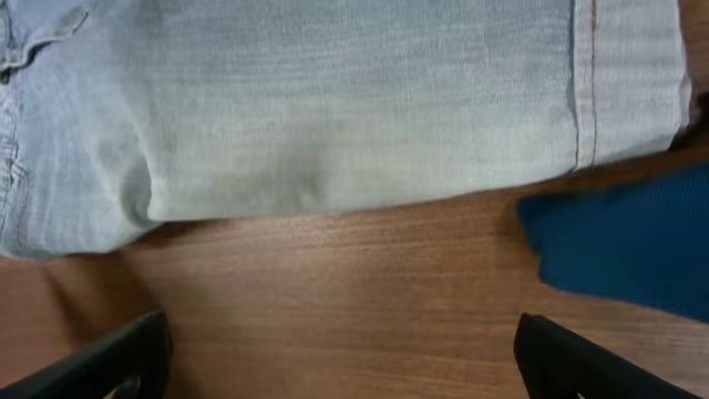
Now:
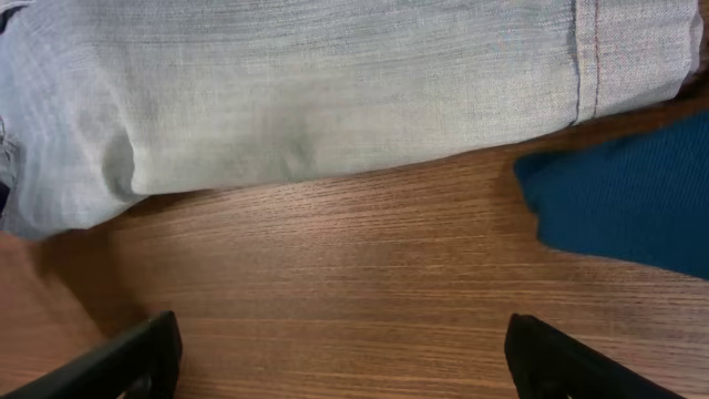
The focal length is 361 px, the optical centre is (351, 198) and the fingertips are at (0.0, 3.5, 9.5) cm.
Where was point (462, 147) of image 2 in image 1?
[467, 188]
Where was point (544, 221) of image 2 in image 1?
[546, 259]
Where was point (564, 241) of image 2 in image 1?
[566, 279]
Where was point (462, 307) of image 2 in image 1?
[467, 341]
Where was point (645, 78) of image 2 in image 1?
[639, 131]
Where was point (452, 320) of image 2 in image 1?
[457, 354]
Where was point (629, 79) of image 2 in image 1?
[624, 132]
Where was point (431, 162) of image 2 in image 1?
[438, 200]
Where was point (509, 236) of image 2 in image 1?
[511, 273]
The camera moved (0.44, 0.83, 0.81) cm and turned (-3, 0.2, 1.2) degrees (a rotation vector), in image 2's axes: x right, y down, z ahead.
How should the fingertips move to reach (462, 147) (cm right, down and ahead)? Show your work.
In image 1: (467, 188)
Lens distortion: small
With the camera's turn undone = (467, 188) rotated by (3, -0.2, -1.2) degrees = (466, 167)
Parallax in y = 167 − 147 = 20 px
Pixels from centre = 167 − 198 = -31 px
Depth = (focal length × move down − pixels from centre × move ahead) ÷ parallax = (361 × 0.83 − (-31) × 0.81) ÷ 20 = (299.63 − (-25.11)) ÷ 20 = 324.74 ÷ 20 = 16.2 cm
Right of the camera = (x − centre x) × depth ÷ focal length = (462 − 351) × 16.2 ÷ 361 = 5.0 cm
Down from the camera = (y − centre y) × depth ÷ focal length = (147 − 198) × 16.2 ÷ 361 = -2.3 cm
From the fingertips = (right, down, depth) − fingertips = (5.0, -2.3, 16.2) − (0.0, 3.5, 9.5) = (5.0, -5.8, 6.7) cm
Would the fingertips close on that exact spot? no
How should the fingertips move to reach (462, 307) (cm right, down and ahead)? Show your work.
In image 1: (467, 341)
Lens distortion: small, but the shift is too small to rely on once the turn is undone
Depth by eye ≈ 18.6 cm
Right of the camera = (x − centre x) × depth ÷ focal length = (462 − 351) × 18.6 ÷ 361 = 5.7 cm
Down from the camera = (y − centre y) × depth ÷ focal length = (307 − 198) × 18.6 ÷ 361 = 5.6 cm
From the fingertips = (right, down, depth) − fingertips = (5.7, 5.6, 18.6) − (0.0, 3.5, 9.5) = (5.7, 2.1, 9.1) cm
Would the fingertips close on that exact spot? no
